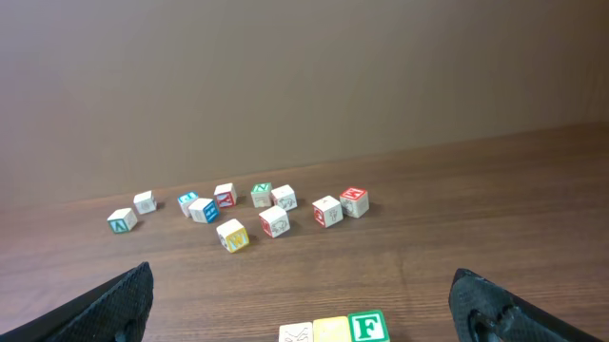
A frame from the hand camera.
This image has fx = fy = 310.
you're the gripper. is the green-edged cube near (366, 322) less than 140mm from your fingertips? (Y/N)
N
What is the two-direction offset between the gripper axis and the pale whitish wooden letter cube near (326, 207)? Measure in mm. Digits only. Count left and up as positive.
-33, -154
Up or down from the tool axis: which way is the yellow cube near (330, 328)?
down
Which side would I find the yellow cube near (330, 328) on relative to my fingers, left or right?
right
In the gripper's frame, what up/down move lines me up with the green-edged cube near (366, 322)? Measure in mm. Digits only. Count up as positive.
-150
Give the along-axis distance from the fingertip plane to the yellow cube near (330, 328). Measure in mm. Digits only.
107
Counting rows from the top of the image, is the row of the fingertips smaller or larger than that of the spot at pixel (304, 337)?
smaller
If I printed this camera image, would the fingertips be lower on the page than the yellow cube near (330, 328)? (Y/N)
N
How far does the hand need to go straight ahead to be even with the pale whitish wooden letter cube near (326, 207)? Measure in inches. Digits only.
11.7
